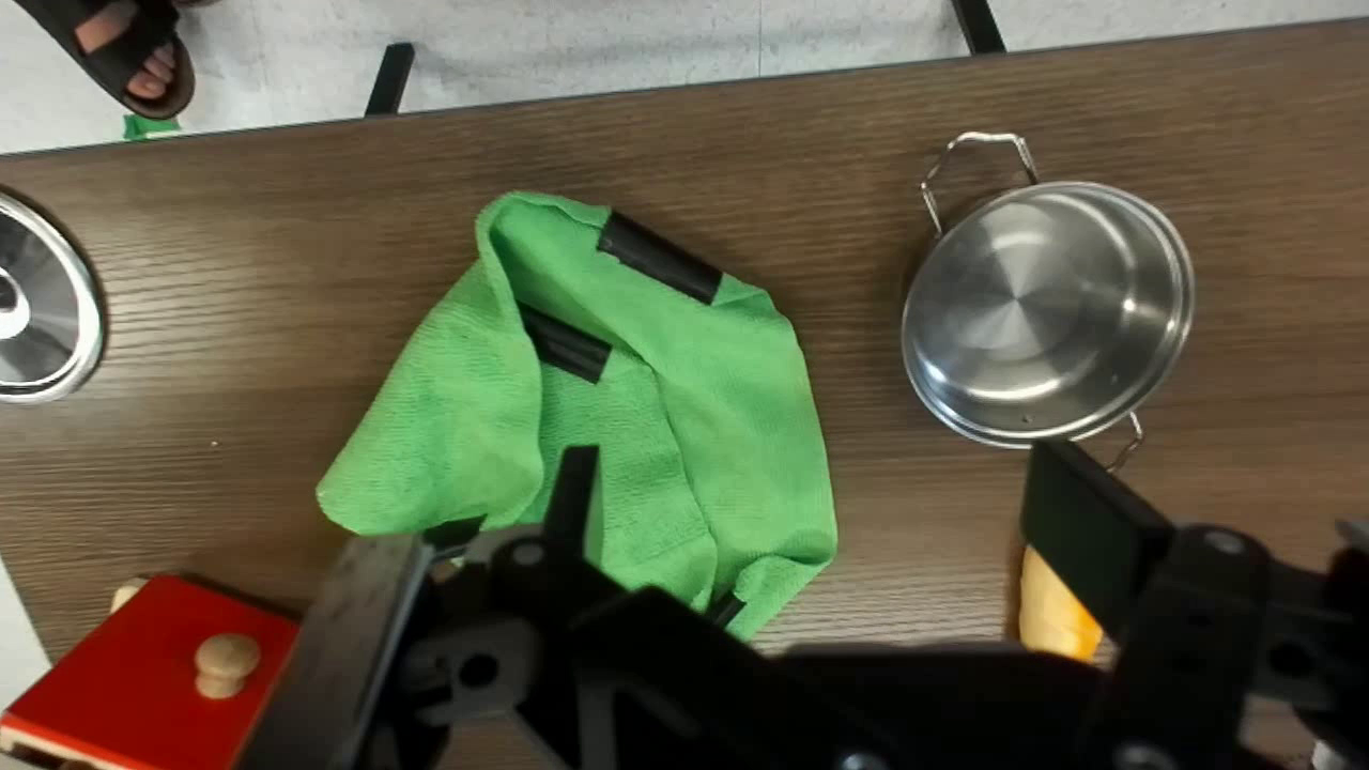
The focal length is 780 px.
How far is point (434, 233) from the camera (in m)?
0.318
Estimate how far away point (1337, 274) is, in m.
0.299
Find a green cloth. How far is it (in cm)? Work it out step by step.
Pixel: (714, 522)
Edge pixels: (405, 349), (825, 464)
Span in the image = sqrt((825 - 405)^2 + (464 - 349)^2) = 435 px
Real span ≈ 18.2 cm
Distance from the camera = focal length * real span / span in the image = 780 * 18.2 / 435 = 32.6 cm
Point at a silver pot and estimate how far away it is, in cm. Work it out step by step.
Pixel: (1048, 308)
Edge pixels: (916, 273), (1190, 324)
Span in the image = sqrt((1190 - 916)^2 + (324 - 273)^2) = 279 px
Real span ≈ 10.0 cm
Distance from the camera = focal length * real span / span in the image = 780 * 10.0 / 279 = 28.0 cm
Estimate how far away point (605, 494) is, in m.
0.342
